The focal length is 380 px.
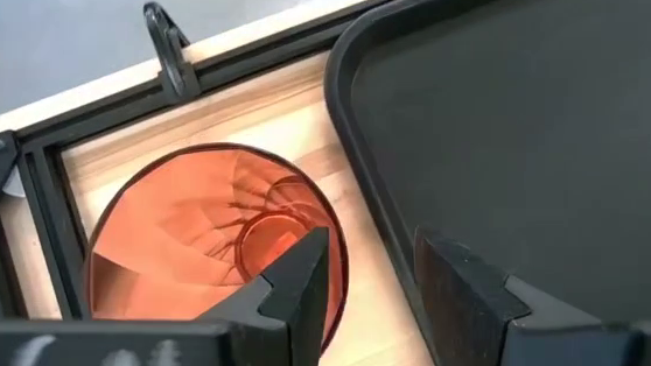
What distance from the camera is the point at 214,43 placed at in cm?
29.7

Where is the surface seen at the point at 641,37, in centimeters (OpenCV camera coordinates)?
(26.7, -12.3, 30.3)

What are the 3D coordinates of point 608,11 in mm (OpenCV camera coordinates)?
(241, -147, 306)

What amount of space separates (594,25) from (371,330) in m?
0.312

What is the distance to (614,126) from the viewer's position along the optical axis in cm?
29.4

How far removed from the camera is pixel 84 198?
0.297 m

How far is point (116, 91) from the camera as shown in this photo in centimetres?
29.4

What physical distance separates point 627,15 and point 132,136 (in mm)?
422

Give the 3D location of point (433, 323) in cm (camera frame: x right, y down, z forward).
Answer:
(2.6, 3.4, 9.1)

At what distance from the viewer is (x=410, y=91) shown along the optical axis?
30.1 centimetres

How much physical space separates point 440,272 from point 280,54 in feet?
0.826

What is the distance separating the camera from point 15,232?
28.4 cm

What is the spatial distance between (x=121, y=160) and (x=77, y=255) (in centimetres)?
7.7

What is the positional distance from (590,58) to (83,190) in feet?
1.386

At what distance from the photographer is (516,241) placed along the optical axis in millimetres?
284

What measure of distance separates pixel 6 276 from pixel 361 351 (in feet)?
0.846

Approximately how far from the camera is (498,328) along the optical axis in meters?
0.061

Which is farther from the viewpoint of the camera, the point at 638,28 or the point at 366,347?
the point at 638,28

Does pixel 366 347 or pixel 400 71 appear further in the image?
pixel 400 71

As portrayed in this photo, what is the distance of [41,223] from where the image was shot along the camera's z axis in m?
0.282
